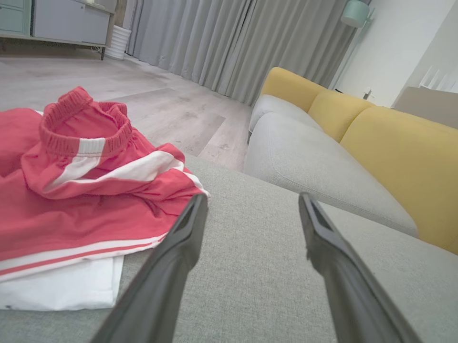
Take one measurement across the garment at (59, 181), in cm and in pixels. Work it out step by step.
Actual size ≈ 12.6 cm
Edge pixels: (43, 113), (79, 261)
Apparent size = √((79 - 43)² + (261 - 113)²) = 152 px
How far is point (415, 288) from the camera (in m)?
0.330
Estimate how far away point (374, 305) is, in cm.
5.7
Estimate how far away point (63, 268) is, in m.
0.171
